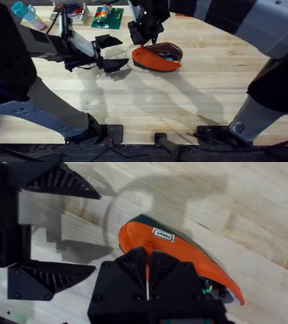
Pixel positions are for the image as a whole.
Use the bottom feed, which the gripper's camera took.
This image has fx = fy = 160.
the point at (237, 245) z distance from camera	31.2 centimeters
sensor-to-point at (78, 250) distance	32.2 centimeters
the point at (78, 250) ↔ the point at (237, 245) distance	30.6 centimeters
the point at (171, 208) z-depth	29.8 centimeters
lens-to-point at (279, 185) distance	28.5 centimeters
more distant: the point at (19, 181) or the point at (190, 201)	the point at (190, 201)
